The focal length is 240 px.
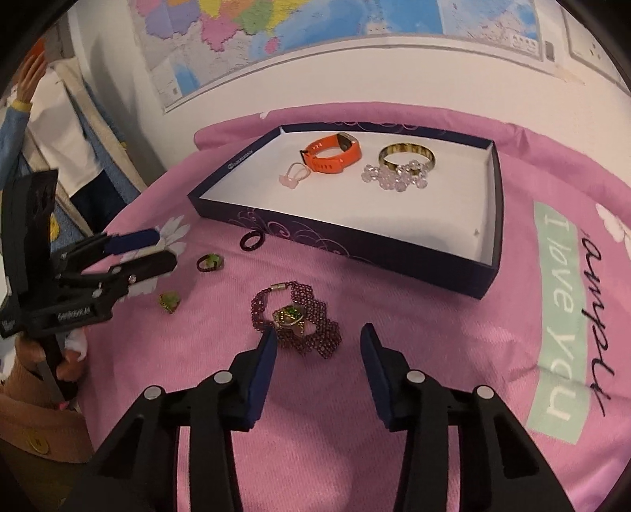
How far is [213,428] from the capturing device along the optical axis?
5.2cm

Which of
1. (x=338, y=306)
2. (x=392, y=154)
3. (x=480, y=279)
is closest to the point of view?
(x=480, y=279)

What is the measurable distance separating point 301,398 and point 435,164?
0.242m

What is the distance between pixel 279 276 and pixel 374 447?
0.416 feet

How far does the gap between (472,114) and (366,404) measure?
346 mm

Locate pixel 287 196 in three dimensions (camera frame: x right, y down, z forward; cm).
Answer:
(-3.0, -7.6, 23.4)

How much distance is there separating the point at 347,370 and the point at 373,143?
25.4 cm

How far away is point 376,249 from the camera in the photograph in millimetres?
144

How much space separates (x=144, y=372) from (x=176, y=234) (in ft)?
0.545

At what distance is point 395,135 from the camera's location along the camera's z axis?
0.241m

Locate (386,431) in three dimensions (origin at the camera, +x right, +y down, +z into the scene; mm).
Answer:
(34, 77, 95)

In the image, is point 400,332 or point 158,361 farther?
point 158,361

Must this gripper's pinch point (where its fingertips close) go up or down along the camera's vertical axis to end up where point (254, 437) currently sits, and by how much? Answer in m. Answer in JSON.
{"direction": "down", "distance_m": 0.053}

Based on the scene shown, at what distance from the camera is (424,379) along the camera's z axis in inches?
2.80

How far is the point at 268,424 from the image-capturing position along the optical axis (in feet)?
0.359

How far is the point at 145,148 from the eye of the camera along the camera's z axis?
781 millimetres

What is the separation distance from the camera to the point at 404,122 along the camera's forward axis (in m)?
0.271

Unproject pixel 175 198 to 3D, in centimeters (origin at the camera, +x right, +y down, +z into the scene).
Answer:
(-22.5, -11.7, 32.4)

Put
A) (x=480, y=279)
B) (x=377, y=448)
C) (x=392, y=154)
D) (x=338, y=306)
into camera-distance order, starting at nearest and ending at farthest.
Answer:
(x=377, y=448) < (x=480, y=279) < (x=338, y=306) < (x=392, y=154)

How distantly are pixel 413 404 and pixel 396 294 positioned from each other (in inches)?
3.32

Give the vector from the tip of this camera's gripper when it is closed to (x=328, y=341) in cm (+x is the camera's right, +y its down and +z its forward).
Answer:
(0.5, 0.3, 0.3)

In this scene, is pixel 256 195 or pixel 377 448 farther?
pixel 256 195

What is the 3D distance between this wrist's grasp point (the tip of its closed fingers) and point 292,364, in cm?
2.2

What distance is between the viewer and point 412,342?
0.121 meters

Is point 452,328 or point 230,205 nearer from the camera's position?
point 452,328

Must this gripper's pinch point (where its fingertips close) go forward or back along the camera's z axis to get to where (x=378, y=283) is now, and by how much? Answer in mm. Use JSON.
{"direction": "forward", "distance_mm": 20}

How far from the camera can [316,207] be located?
211 millimetres
